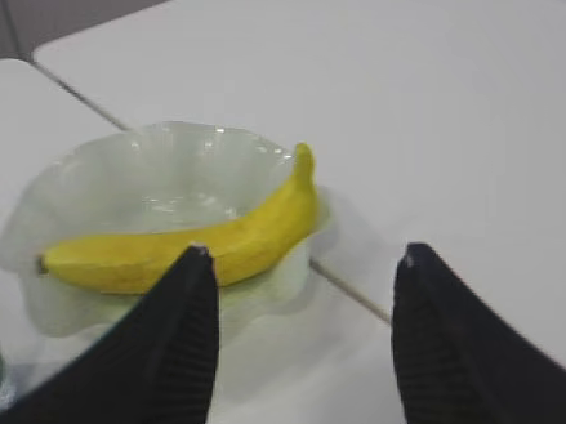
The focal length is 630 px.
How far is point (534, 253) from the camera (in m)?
0.482
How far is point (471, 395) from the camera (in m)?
0.073
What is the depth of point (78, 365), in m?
0.079
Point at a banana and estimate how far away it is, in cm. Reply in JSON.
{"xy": [105, 263], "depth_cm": 42.1}
